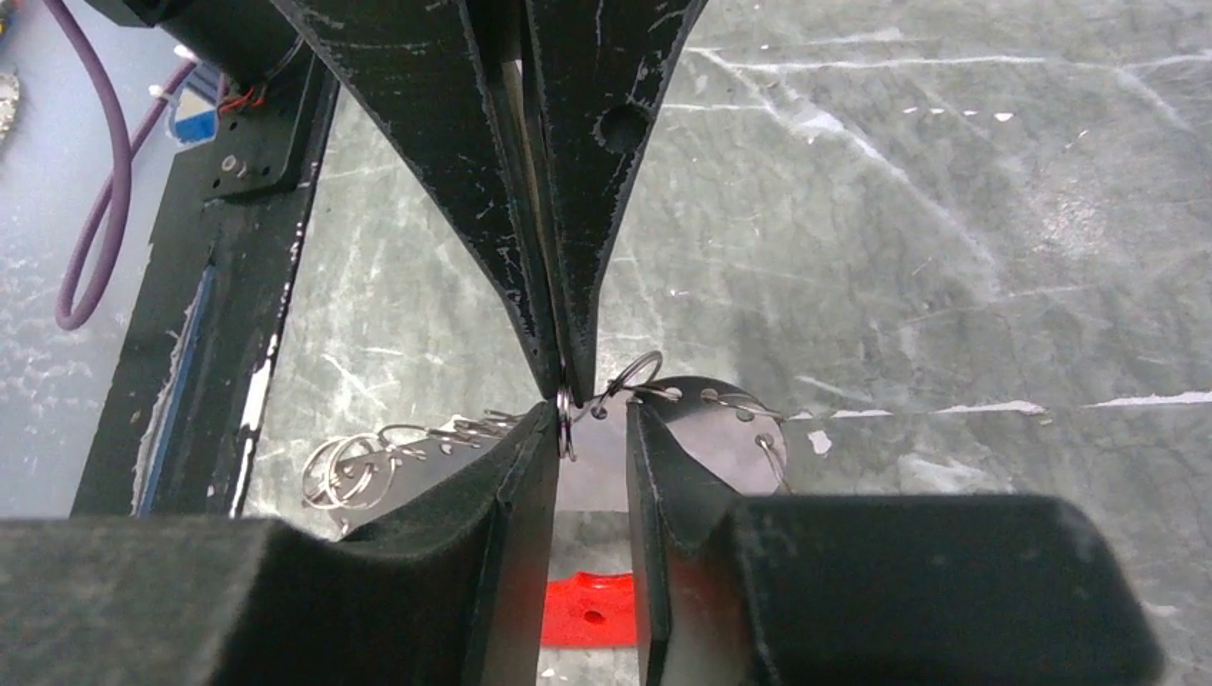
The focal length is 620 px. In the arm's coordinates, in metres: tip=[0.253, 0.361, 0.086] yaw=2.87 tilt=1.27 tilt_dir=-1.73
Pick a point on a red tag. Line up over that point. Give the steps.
Red tag: at (590, 599)
Going straight down, the gripper lands at: (607, 426)
Gap right in the image ≈ -0.029 m
Gap up in the image ≈ -0.041 m
Image right, in the arm's axes = (cos(yaw), sin(yaw)) = (cos(2.87), sin(2.87)) = (-0.963, 0.268)
Image up, in the arm's axes = (-sin(yaw), cos(yaw)) = (-0.268, -0.963)
Move = gap right × image right + gap up × image up = -0.029 × (-0.963, 0.268) + (-0.041) × (-0.268, -0.963) = (0.039, 0.032) m
Goal = tip + move = (0.253, 0.361) + (0.039, 0.032) = (0.292, 0.393) m
Length of the move = √(0.039² + 0.032²) = 0.050 m
Lined up to begin with (within 0.02 m)? 0.050 ≥ 0.02, so no
